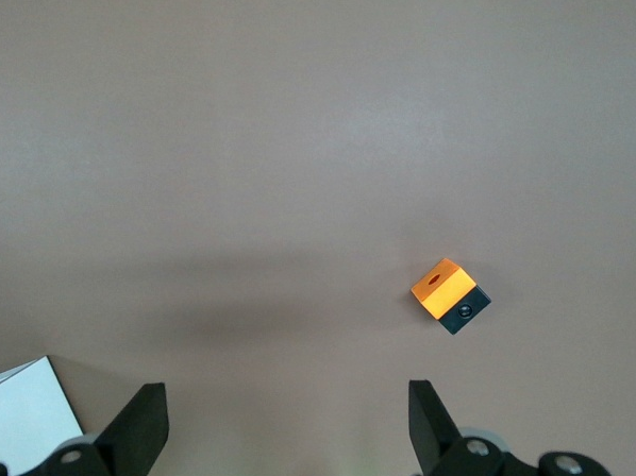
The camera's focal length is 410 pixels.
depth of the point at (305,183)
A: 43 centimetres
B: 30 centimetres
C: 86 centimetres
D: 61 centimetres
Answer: D
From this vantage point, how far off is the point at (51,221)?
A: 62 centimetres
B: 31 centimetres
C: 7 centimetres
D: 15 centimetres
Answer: A
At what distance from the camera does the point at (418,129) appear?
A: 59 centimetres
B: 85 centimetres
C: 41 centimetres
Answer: A
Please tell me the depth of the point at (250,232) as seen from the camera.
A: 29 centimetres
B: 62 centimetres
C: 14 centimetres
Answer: B
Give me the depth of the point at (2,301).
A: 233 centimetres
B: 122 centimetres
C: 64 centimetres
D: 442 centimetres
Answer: C
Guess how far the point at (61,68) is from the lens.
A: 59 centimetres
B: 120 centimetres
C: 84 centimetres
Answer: A
